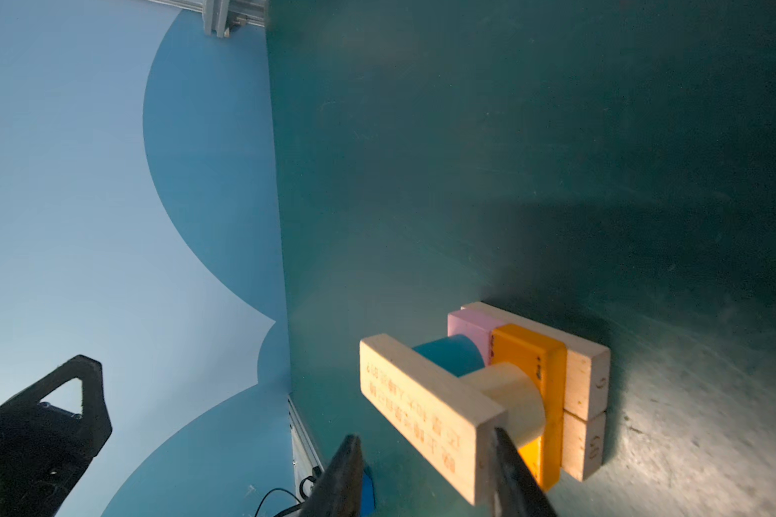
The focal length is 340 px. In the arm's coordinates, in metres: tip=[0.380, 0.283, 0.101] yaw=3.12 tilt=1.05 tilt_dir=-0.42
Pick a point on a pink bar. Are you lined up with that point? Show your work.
Pink bar: pixel (470, 323)
Going straight down, the gripper lands at: (510, 406)
Offset right in the picture ~ -0.041 m
Offset up in the picture ~ 0.014 m
Picture right, in the arm's axes = (cos(yaw), sin(yaw)) = (cos(3.12), sin(3.12)) = (-1.000, 0.022)
Picture up, in the arm's axes = (-sin(yaw), cos(yaw)) = (-0.022, -1.000)
Move = offset right * picture right + offset up * picture up = -0.041 * (-1.000, 0.022) + 0.014 * (-0.022, -1.000) = (0.041, -0.015) m
Goal = tip + move = (0.380, 0.283) + (0.041, -0.015) = (0.421, 0.268) m
Distance to move = sqrt(0.041**2 + (-0.015)**2) = 0.044 m
Lined up (within 0.02 m)? 0.044 >= 0.02, so no
